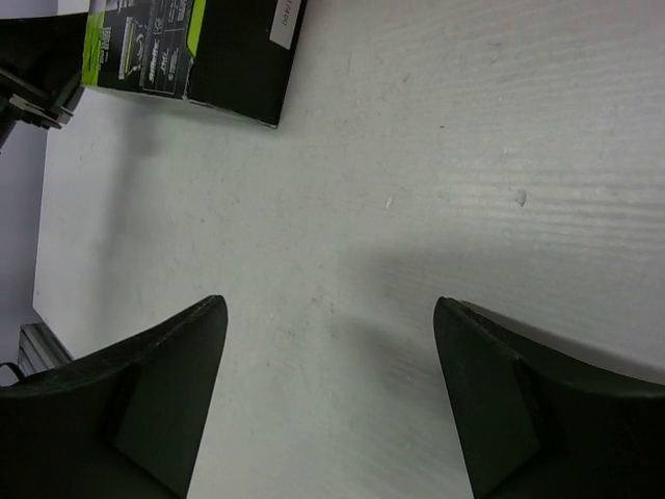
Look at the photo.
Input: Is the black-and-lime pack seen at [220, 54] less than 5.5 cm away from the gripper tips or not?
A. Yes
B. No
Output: B
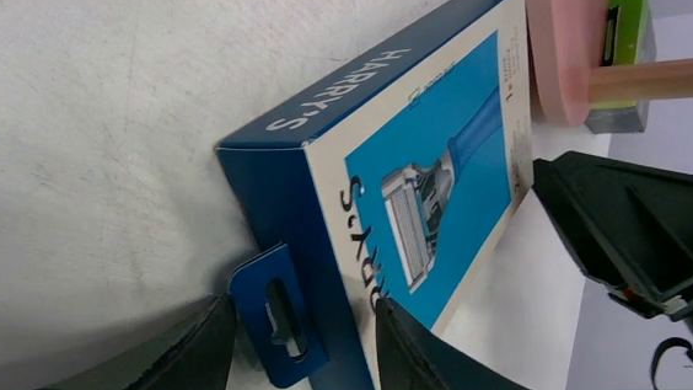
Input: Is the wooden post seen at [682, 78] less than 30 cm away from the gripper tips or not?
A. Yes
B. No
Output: B
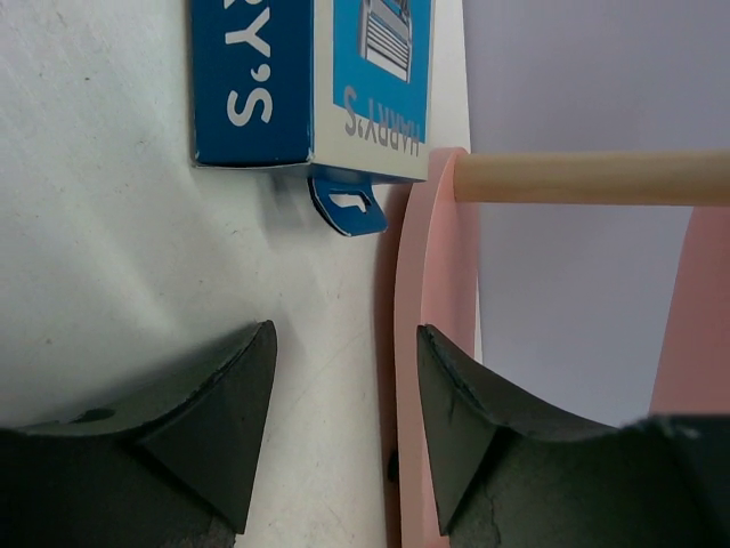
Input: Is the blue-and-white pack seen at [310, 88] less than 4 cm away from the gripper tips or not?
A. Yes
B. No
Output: B
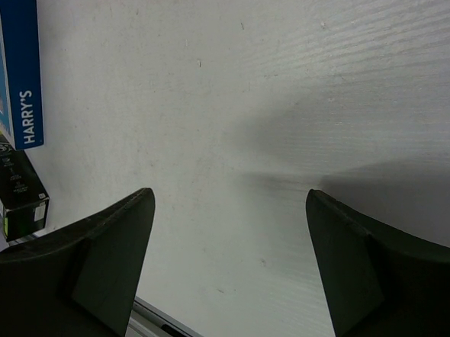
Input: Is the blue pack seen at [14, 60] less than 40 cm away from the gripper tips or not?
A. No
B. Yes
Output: B
